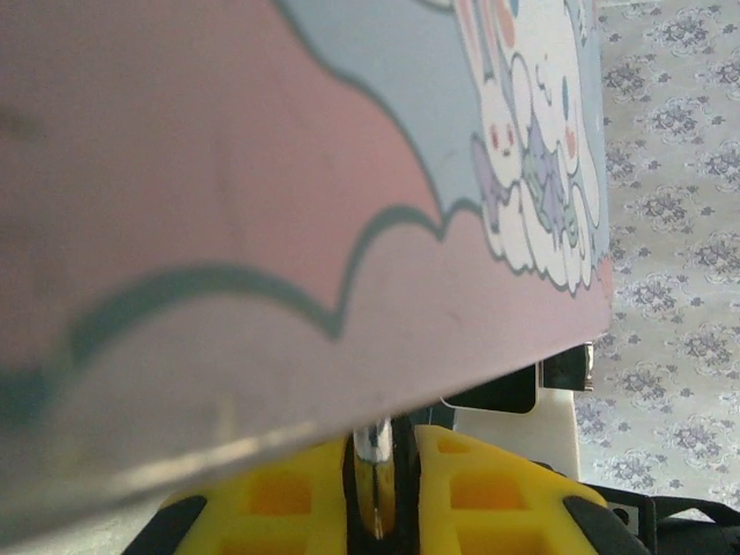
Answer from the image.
How much distance lies between the surface at 333,517 and the surface at 283,488, point to point?
=> 1.1 cm.
How much distance lies between the surface at 197,532 and the surface at 565,392, point to point?
a: 72.6 cm
b: 33.8 cm
c: 156.0 cm
d: 15.7 cm
=> d
How much distance lies between the surface at 665,198 and the surface at 651,69, point to point?
a: 34.8 cm
b: 12.0 cm
c: 17.1 cm
d: 24.4 cm
=> c
Which object has the greater depth, the surface at 565,392 or the surface at 170,509?
a: the surface at 170,509
b: the surface at 565,392
=> b
Depth of the surface at 283,488 from the viewer?
a: 7.0 cm
b: 12.5 cm
=> a
Need depth of the surface at 651,69 from the camera.
a: 334.3 cm
b: 58.1 cm
c: 186.6 cm
d: 104.1 cm
=> b
camera to the surface at 197,532 distance pls
a: 2.9 cm
b: 5.8 cm
=> b
